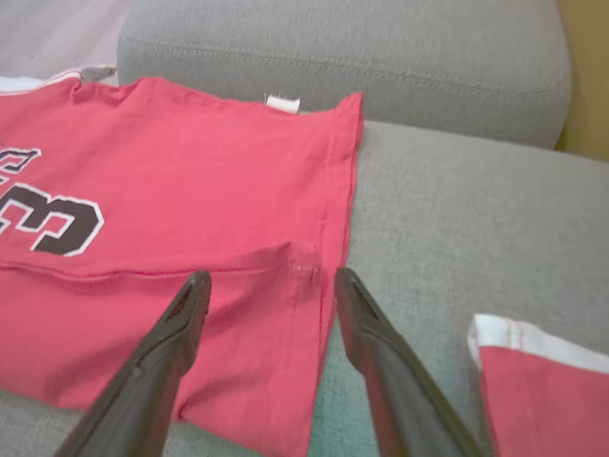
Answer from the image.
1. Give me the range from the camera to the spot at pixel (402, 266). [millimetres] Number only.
174
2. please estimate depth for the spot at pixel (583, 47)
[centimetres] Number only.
41.6
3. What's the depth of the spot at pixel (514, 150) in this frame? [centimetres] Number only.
25.6
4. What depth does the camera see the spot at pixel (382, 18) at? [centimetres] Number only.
35.1
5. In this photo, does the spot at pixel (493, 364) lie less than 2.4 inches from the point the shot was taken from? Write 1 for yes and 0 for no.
0
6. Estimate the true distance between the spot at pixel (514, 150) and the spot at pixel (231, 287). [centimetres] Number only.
23.9
